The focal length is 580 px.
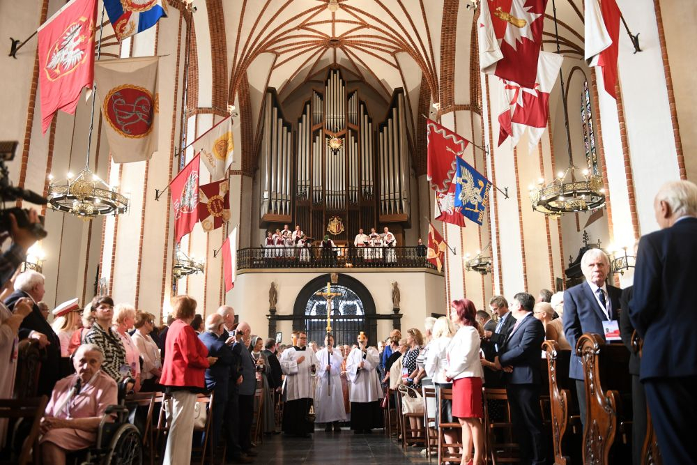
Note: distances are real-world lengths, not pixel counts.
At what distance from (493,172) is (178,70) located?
6.75m

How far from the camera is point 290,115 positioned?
25.0m

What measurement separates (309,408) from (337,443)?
160 centimetres

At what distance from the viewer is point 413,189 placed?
2394cm

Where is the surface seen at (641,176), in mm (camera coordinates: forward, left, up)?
(6891, -3467, 668)

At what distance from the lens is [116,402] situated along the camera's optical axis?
170 inches

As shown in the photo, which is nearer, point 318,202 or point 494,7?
point 494,7

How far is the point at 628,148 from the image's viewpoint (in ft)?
23.2

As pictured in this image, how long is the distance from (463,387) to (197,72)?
48.1 feet

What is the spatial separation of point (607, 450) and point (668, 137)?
4.28 meters

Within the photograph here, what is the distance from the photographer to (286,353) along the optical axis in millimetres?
10461

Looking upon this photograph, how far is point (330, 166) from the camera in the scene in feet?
75.3

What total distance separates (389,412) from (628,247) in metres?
4.79

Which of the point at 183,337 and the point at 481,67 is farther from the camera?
the point at 481,67

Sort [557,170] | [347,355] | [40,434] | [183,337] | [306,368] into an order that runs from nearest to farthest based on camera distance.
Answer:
[40,434] < [183,337] < [306,368] < [347,355] < [557,170]

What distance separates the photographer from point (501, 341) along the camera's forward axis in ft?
19.7

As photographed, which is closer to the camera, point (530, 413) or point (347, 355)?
point (530, 413)

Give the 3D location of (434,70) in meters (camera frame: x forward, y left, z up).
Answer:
(18.25, -2.70, 5.09)

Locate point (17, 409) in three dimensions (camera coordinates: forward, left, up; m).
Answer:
(3.39, 1.93, -1.03)

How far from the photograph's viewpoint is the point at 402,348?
938cm

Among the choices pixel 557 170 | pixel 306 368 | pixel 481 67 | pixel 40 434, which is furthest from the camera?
pixel 557 170

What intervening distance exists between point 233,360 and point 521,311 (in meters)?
3.13

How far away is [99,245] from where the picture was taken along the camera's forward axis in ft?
56.0
